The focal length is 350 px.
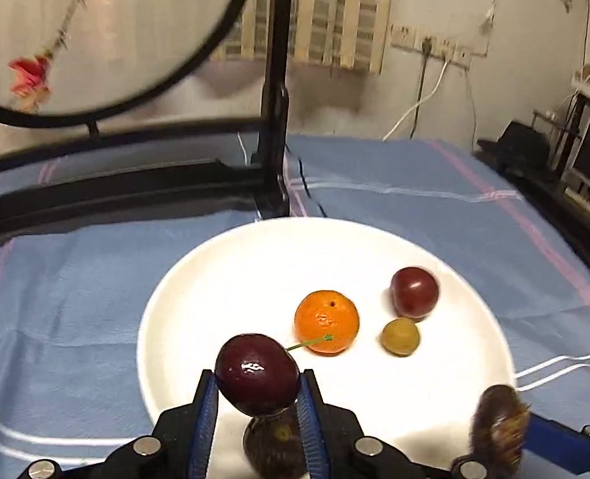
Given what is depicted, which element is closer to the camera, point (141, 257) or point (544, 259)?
point (141, 257)

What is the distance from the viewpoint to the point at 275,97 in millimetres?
308

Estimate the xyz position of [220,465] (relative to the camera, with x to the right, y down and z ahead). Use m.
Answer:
(-0.035, 0.111, 0.144)

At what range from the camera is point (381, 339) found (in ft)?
0.812

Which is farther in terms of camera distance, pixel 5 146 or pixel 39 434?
pixel 5 146

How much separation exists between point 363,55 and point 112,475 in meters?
0.995

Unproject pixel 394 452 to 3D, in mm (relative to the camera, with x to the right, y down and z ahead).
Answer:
(26, 50, 70)

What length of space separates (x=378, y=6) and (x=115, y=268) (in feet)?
2.963

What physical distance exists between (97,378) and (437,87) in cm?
124.9

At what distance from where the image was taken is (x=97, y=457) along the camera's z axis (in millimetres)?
148

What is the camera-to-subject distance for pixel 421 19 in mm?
926

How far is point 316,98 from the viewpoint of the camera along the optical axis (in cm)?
101.6

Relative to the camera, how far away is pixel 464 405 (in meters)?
0.202

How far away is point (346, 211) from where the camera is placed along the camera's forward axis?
40.2 cm

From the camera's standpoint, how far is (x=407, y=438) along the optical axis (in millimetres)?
183

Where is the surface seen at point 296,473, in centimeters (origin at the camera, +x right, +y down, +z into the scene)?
(0.4, 11.5, 14.5)

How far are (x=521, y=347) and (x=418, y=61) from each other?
103.7 centimetres

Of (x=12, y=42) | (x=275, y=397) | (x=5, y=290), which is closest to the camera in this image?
(x=275, y=397)

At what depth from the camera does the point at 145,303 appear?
0.835ft

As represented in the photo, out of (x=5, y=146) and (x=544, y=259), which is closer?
(x=544, y=259)

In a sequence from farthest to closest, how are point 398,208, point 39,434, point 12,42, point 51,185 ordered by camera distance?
point 398,208
point 51,185
point 12,42
point 39,434

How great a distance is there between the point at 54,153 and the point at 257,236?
0.678 ft

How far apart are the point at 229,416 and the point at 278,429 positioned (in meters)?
0.040
